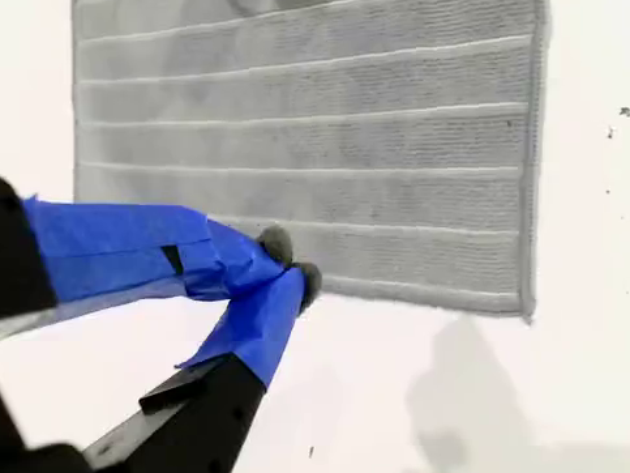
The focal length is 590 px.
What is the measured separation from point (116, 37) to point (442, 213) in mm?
237

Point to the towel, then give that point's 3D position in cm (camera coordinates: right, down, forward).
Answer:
(307, 98), at (-0.4, -6.5, 27.8)

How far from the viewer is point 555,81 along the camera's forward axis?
21.4 centimetres

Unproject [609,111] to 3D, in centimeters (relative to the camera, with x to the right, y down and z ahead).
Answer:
(10.4, -4.4, 20.3)

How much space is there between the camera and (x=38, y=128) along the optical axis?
15.99 inches

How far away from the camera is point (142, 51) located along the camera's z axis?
346 mm

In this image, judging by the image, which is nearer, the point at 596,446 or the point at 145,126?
the point at 596,446

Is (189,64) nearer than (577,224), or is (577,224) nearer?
(577,224)

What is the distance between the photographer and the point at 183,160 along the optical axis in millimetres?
328

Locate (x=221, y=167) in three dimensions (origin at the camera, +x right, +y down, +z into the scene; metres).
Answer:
(-0.049, -0.036, 0.311)

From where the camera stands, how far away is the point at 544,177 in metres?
0.217

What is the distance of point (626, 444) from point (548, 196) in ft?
0.296

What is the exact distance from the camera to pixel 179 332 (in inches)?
12.78

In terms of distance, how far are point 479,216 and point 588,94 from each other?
59 millimetres

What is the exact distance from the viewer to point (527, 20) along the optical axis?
218mm

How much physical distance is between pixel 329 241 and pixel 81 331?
0.190 m

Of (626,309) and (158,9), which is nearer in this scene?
(626,309)

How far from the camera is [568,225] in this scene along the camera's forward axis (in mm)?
213
